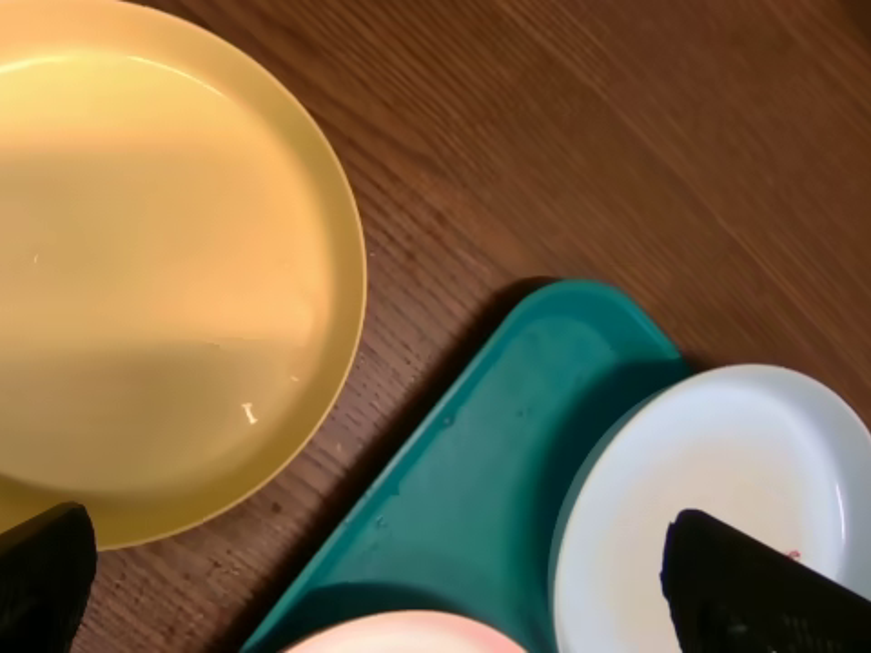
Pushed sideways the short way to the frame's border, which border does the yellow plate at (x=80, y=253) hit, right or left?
left
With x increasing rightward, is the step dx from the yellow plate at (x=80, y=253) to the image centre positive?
yes
